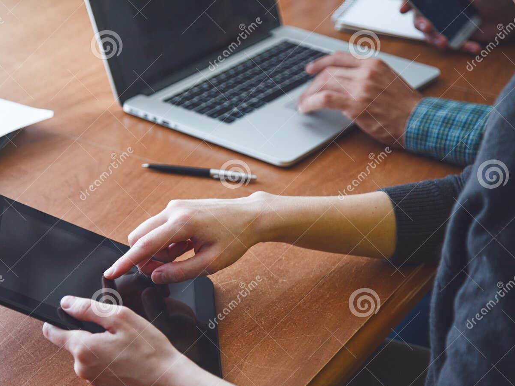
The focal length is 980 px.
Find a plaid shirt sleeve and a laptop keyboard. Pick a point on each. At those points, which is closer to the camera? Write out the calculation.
Plaid shirt sleeve: at (446, 129), depth ≈ 115.0 cm
Laptop keyboard: at (249, 82), depth ≈ 127.9 cm
Comparison: 115.0 < 127.9
Closer to the camera: plaid shirt sleeve
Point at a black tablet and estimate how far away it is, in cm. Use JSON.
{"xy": [77, 268], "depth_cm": 96.3}
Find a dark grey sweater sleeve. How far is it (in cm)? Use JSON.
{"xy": [423, 216], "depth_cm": 106.7}
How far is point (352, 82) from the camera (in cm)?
122.4
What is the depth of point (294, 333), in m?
0.963
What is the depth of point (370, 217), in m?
1.064
